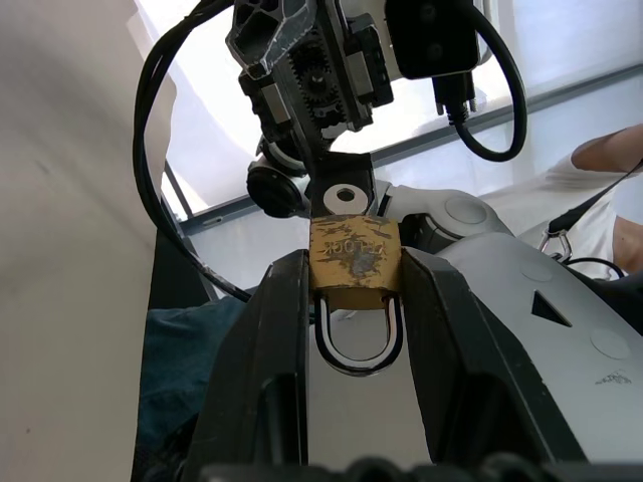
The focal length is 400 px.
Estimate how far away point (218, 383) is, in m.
0.061
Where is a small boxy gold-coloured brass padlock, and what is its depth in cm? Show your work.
Pixel: (356, 250)
Edge pixels: (355, 215), (355, 308)
Size in pixels = 308 - 215 = 93 px
Real size ≈ 2.4 cm
Distance from the camera = focal length × real size / size in pixels = 400 × 2.4 / 93 = 10.3 cm
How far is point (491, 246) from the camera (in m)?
0.285
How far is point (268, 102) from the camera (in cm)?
17.2
